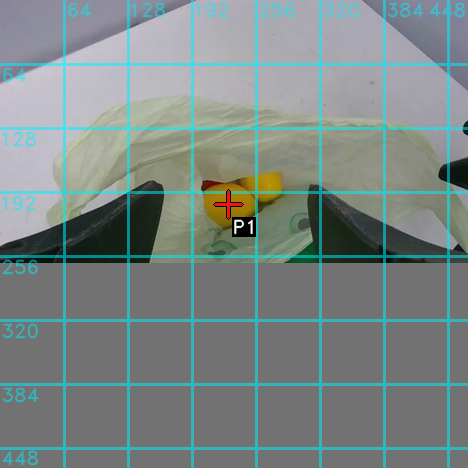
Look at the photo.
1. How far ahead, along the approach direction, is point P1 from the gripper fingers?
141 millimeters
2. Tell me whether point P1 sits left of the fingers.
yes
